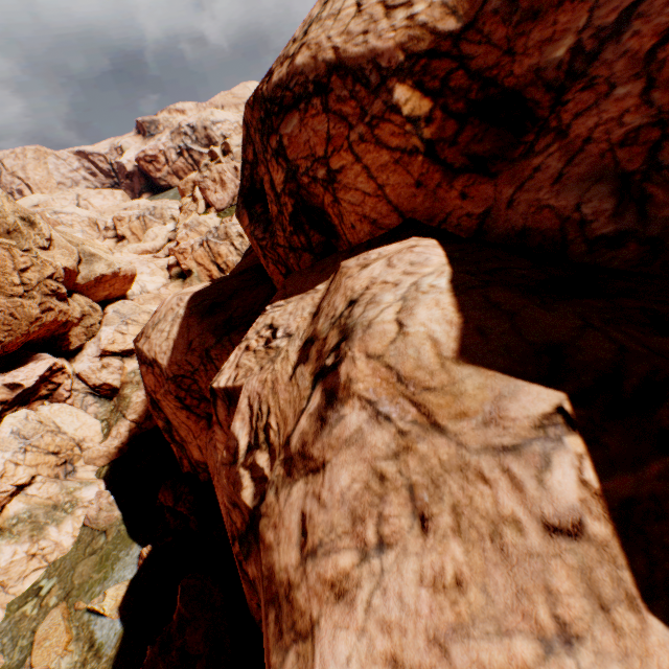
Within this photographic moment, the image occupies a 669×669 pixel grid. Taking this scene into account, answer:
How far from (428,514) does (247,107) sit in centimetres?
1231

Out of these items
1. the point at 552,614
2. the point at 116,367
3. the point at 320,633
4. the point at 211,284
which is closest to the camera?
the point at 552,614

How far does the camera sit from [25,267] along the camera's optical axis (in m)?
27.4

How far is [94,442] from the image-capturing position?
31.3 m

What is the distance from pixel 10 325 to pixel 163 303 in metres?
13.7

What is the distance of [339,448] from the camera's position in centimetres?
507

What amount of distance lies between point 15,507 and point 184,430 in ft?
55.7

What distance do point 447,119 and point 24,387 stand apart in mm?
34904

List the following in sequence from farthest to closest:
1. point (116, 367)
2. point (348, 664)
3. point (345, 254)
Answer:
point (116, 367)
point (345, 254)
point (348, 664)

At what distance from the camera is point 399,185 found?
8.49 m

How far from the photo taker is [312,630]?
4062 mm

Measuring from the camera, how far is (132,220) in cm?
7006

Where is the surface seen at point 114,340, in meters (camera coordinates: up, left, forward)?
(-0.60, 22.82, 34.69)

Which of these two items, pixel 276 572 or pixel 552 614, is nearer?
pixel 552 614

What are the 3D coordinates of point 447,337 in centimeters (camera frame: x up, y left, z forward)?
(-4, -170, 502)

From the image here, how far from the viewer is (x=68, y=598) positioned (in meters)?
21.1

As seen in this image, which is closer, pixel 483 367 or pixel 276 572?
pixel 483 367

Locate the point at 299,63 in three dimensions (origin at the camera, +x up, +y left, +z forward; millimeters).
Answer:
(7140, 922, 8805)

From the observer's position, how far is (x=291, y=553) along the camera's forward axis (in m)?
4.87

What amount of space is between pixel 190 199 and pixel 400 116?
58843 millimetres

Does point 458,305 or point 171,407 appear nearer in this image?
point 458,305

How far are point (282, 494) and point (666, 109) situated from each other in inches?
352

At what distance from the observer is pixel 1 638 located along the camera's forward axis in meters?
20.3
